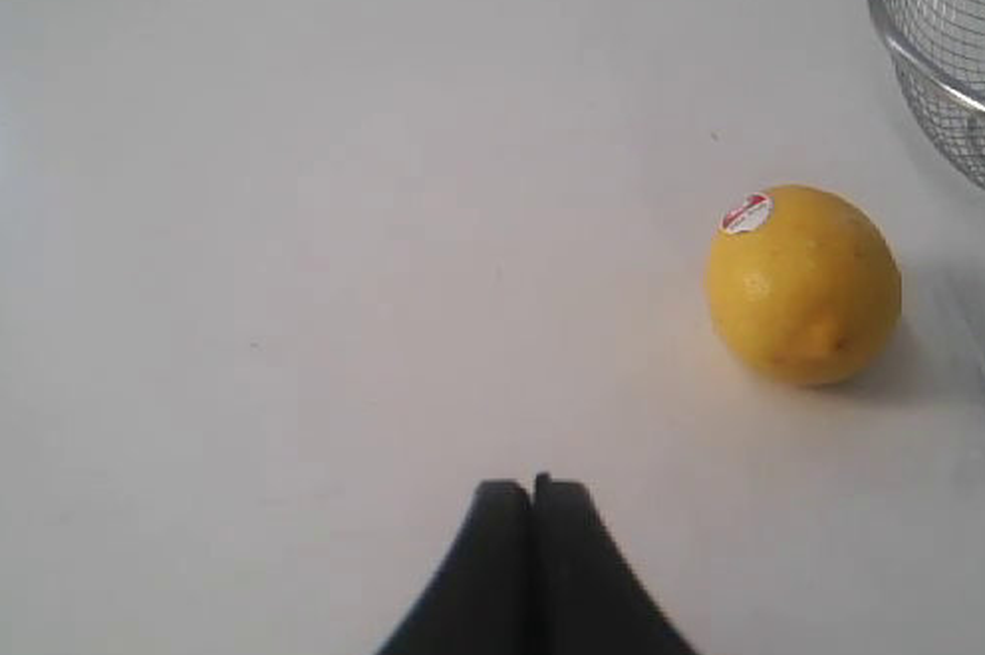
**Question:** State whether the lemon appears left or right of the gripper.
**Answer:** right

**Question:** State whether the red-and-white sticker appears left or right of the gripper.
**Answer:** right

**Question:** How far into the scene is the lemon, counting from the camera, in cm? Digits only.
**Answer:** 26.8

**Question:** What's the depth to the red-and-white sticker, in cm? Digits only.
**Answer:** 28.6

